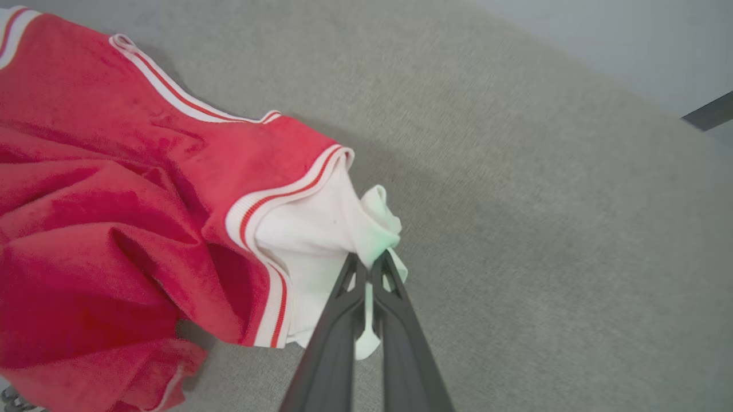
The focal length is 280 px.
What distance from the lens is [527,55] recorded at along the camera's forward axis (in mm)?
232

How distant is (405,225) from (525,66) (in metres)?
0.169

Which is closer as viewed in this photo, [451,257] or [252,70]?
[451,257]

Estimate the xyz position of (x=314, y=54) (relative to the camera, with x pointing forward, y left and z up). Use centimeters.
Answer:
(23.3, 4.4, 14.4)

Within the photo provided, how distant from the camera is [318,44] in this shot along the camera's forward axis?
0.769 ft

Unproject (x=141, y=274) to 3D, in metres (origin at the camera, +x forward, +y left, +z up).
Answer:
(0.139, 0.113, -0.023)

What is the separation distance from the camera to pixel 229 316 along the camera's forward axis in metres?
0.150

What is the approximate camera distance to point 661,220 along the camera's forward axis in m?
0.199

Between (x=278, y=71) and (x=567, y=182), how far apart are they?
241 millimetres

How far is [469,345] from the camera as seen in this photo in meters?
0.189

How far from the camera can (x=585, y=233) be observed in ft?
0.648

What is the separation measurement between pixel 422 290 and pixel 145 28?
33.6 cm

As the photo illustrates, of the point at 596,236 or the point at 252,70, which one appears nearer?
the point at 596,236

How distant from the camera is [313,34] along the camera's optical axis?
237 millimetres

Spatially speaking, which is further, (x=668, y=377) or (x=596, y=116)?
(x=596, y=116)

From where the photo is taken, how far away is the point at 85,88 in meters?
0.211

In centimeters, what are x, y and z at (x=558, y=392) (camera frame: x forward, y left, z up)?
(18.3, -12.7, -11.0)

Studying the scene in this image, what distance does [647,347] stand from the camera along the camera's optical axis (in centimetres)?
18.3

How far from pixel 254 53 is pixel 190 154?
114 millimetres

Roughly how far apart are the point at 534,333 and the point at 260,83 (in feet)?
0.912

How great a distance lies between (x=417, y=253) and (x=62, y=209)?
8.09 inches
